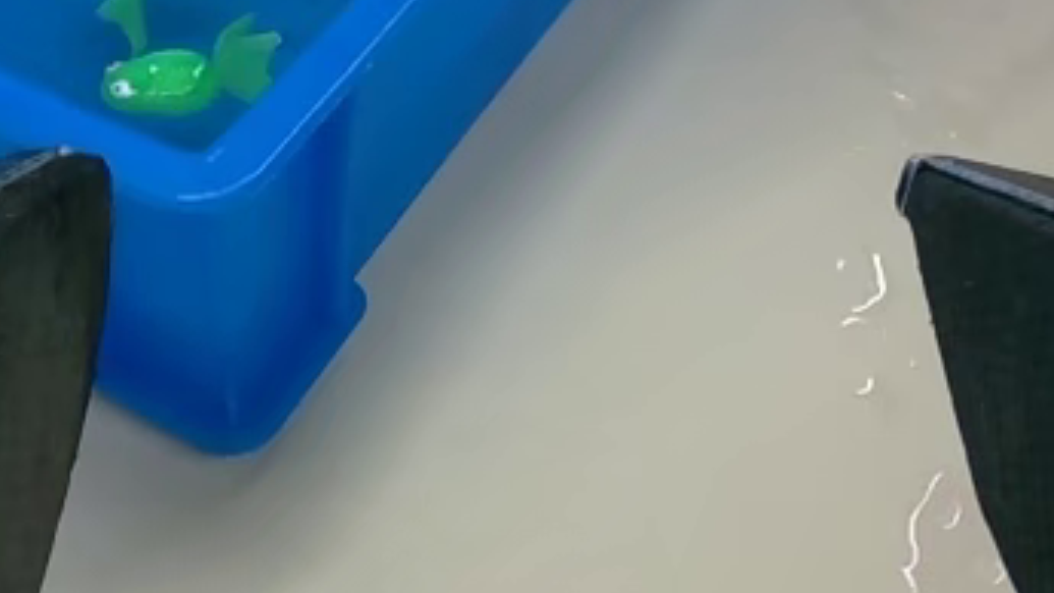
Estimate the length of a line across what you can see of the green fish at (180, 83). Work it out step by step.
Physical size ~ 3.6 cm
Opposite edges: (115, 108), (273, 50)
Size in the image = sqrt((273 - 115)**2 + (108 - 50)**2) = 168 px
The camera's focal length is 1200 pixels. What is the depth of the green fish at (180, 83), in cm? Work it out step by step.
Depth = focal length * physical size / size in the image = 1200 * 3.6 / 168 = 25.7 cm
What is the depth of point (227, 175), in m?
0.158
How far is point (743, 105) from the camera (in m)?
0.275
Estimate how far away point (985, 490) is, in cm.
8.6
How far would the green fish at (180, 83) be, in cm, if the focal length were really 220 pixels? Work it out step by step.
Depth = focal length * physical size / size in the image = 220 * 3.6 / 168 = 4.7 cm
